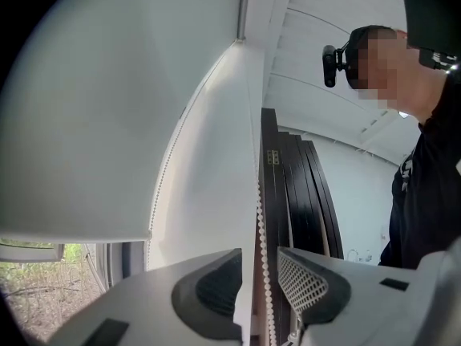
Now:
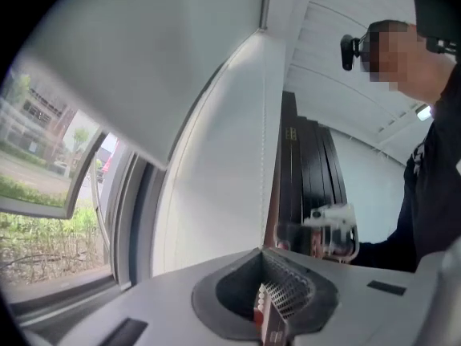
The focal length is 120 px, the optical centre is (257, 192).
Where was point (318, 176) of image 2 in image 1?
[304, 191]
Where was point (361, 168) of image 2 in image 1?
[347, 170]
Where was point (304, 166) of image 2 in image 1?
[289, 185]
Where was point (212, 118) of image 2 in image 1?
[189, 149]
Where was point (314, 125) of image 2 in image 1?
[297, 140]
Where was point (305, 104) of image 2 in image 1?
[286, 114]
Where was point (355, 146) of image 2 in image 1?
[339, 149]
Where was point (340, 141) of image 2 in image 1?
[323, 147]
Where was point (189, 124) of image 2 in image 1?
[165, 158]
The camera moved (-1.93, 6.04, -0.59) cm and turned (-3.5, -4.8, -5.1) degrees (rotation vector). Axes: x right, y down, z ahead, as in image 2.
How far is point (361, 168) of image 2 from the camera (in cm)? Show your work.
Match in image 1: (347, 170)
Lens distortion: too large to triangulate
Depth: about 157.2 cm
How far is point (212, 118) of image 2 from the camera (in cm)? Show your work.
Match in image 1: (189, 149)
Lens distortion: too large to triangulate
Depth: about 28.6 cm
